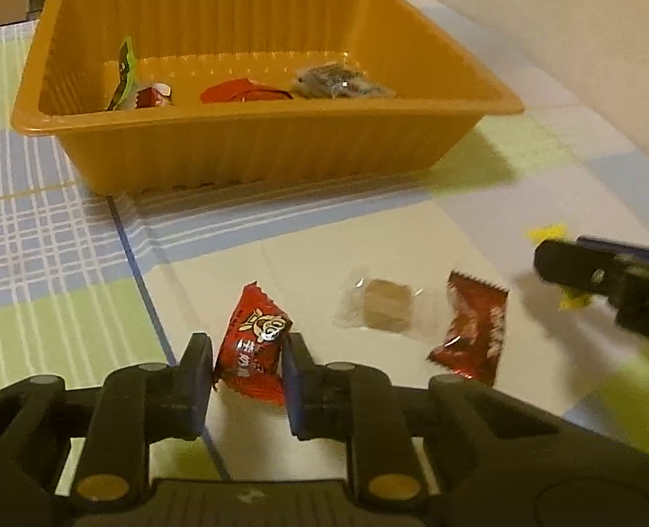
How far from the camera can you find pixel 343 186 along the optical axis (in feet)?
0.96

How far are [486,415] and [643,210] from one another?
36.4cm

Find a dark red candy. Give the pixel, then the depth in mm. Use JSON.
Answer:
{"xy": [473, 336], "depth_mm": 219}

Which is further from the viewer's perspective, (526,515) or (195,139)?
(195,139)

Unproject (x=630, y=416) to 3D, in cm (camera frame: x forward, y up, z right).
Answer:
(22.2, -8.3, 16.6)

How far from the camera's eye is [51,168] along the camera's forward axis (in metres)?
0.26

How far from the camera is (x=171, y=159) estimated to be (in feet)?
0.76

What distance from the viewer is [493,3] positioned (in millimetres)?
526

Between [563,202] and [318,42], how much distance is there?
0.24 meters

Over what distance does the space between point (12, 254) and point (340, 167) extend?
18.6 cm

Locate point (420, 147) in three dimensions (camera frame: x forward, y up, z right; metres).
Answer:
(0.287, 0.067, 0.058)

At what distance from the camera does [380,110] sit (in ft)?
0.77

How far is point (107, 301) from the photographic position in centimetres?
21.0

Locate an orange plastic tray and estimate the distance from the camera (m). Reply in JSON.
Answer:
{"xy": [263, 155], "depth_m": 0.251}

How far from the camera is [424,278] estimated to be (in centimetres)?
25.8

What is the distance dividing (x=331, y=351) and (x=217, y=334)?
0.165 ft

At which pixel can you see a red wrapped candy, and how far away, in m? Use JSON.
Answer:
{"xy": [253, 346], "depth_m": 0.151}

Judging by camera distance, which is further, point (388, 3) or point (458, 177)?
point (388, 3)

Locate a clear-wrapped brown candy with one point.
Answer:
[380, 312]

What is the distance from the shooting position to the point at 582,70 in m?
0.46

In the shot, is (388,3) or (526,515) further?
(388,3)
